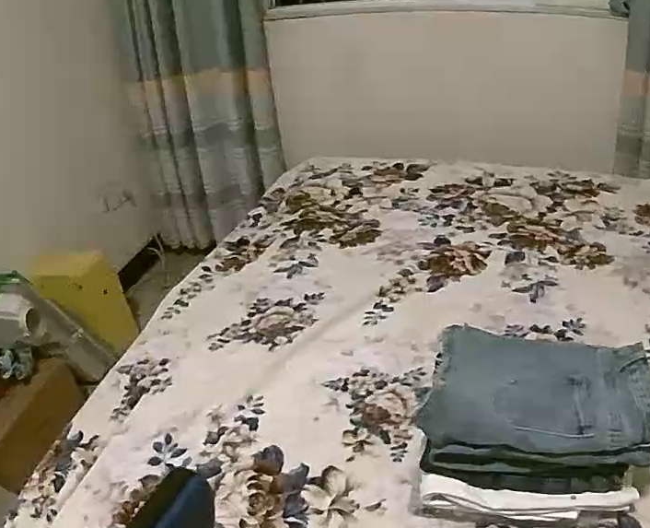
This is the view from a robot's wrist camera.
<question>With the spot at column 544, row 527 as zero, what's the depth of the spot at column 83, row 510? Round it.</question>
<answer>About 15 centimeters.</answer>
<question>Let me know the depth of the spot at column 647, row 310. Round it.</question>
<answer>About 107 centimeters.</answer>
<question>Let me know the depth of the spot at column 5, row 128. Round it.</question>
<answer>About 175 centimeters.</answer>
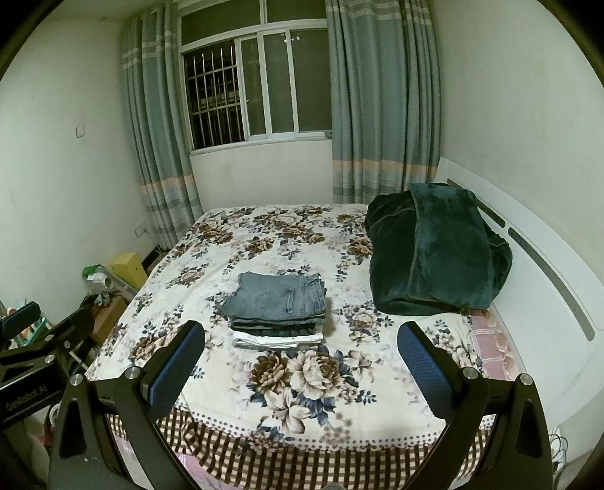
<question>With the spot at column 336, row 388 as zero, what's the depth of the spot at column 174, row 200? Round it.</question>
<answer>About 138 centimeters.</answer>
<question>Let me know the depth of the spot at column 290, row 449. Round it.</question>
<answer>About 50 centimeters.</answer>
<question>Let me know the depth of the spot at column 348, row 395. Round it.</question>
<answer>About 64 centimeters.</answer>
